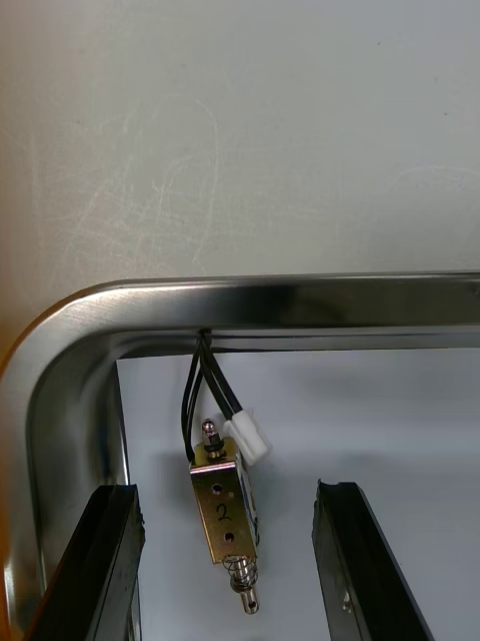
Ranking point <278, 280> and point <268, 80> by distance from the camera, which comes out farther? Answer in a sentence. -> Of point <278, 280> and point <268, 80>, the one with the larger depth is point <268, 80>.
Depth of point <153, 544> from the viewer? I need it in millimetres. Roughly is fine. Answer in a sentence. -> Point <153, 544> appears at a camera distance of 127mm.
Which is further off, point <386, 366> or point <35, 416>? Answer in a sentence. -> Comparing point <386, 366> with point <35, 416>, the object at greater depth is point <386, 366>.
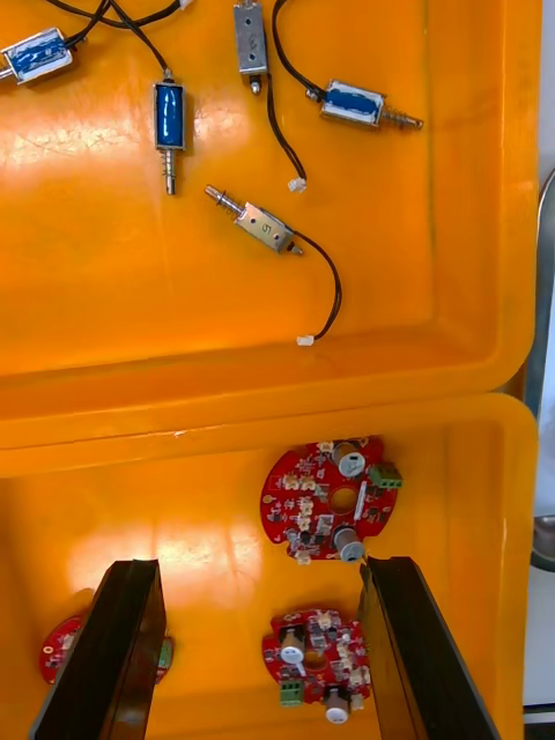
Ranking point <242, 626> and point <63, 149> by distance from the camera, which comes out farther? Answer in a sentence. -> Of point <242, 626> and point <63, 149>, the one with the larger depth is point <242, 626>.
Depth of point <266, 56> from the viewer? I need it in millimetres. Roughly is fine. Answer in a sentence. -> Point <266, 56> appears at a camera distance of 217mm.
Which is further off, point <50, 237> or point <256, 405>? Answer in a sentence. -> Comparing point <50, 237> with point <256, 405>, the object at greater depth is point <50, 237>.
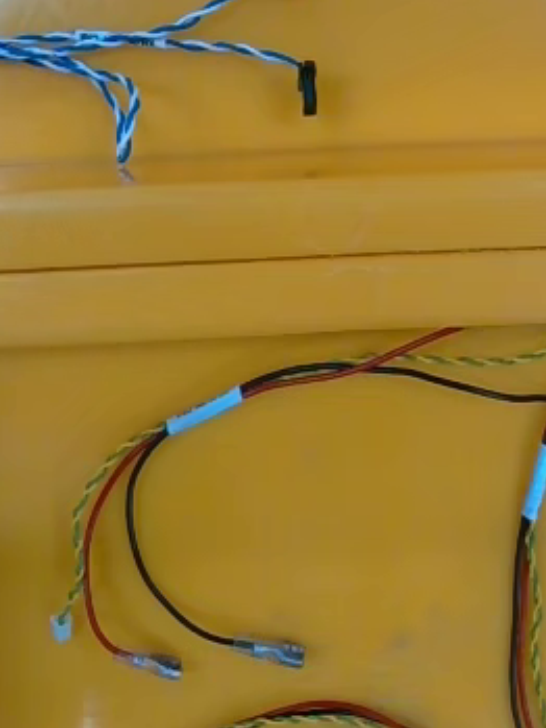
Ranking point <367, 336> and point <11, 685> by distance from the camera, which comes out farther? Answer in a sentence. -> Of point <367, 336> and point <11, 685>, the one with the larger depth is point <11, 685>.
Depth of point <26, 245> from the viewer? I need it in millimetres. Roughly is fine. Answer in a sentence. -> Point <26, 245> appears at a camera distance of 165mm.
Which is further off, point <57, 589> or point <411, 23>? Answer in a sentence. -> Comparing point <57, 589> with point <411, 23>, the object at greater depth is point <57, 589>.
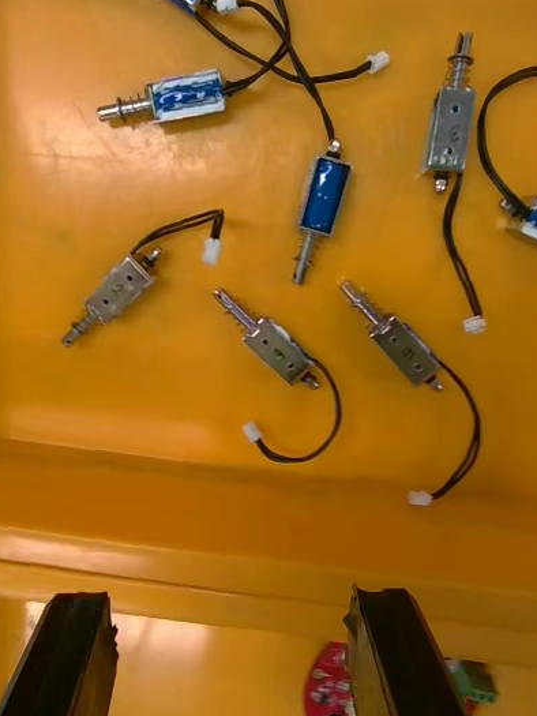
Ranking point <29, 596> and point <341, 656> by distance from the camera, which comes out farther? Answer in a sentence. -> Of point <29, 596> and point <341, 656>, the one with the larger depth is point <341, 656>.
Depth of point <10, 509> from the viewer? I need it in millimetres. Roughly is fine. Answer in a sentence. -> Point <10, 509> appears at a camera distance of 205mm.
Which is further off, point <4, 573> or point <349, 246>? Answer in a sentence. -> Comparing point <4, 573> with point <349, 246>, the object at greater depth is point <349, 246>.
